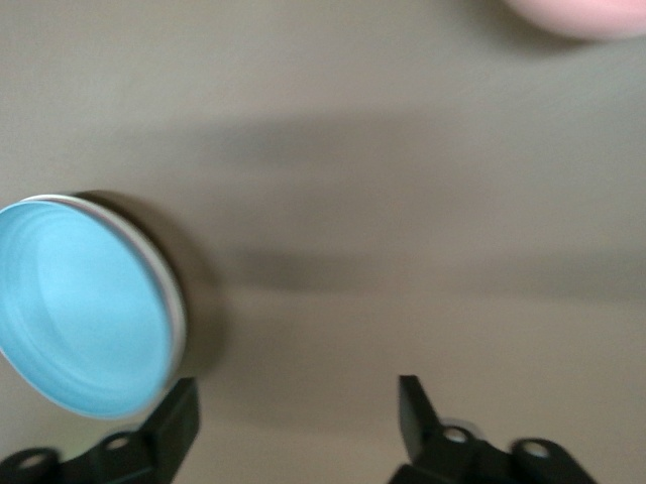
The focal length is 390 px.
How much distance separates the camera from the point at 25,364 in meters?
0.362

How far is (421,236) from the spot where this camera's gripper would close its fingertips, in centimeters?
15.0

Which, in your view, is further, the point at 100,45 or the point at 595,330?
the point at 100,45

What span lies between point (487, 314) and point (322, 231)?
0.134 meters

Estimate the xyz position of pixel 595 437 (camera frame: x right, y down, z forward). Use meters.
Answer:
(0.202, 0.145, 0.290)

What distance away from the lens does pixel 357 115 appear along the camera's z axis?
25.7cm

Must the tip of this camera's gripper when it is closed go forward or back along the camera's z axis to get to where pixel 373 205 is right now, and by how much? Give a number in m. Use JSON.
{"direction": "forward", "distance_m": 0.111}

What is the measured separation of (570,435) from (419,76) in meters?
0.287

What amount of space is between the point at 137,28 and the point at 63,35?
0.215 ft

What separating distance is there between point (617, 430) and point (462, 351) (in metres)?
0.123

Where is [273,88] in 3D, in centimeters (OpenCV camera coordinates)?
(-3.6, -10.6, 26.5)

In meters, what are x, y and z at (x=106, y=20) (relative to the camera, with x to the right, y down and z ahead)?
(-0.157, -0.160, 0.278)

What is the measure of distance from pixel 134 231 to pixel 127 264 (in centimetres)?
2.9

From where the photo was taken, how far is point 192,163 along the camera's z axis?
0.299m

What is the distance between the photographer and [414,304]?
293 millimetres

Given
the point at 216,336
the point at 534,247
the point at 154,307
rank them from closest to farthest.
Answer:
the point at 534,247, the point at 154,307, the point at 216,336

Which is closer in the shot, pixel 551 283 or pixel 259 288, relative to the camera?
pixel 551 283

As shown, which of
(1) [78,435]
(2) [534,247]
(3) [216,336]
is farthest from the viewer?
(1) [78,435]

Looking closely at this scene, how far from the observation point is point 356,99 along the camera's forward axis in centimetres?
25.4

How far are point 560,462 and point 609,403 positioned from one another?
244mm

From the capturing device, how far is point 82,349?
14.10 inches

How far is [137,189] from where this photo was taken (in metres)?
0.319

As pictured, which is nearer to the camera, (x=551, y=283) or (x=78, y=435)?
(x=551, y=283)

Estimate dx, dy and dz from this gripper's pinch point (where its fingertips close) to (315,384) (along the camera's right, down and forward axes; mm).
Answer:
(2, 64, 177)

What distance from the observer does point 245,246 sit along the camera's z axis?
312 millimetres

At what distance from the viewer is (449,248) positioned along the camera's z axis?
272mm

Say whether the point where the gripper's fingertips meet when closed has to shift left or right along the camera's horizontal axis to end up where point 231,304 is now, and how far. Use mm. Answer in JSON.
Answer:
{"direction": "left", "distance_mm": 70}
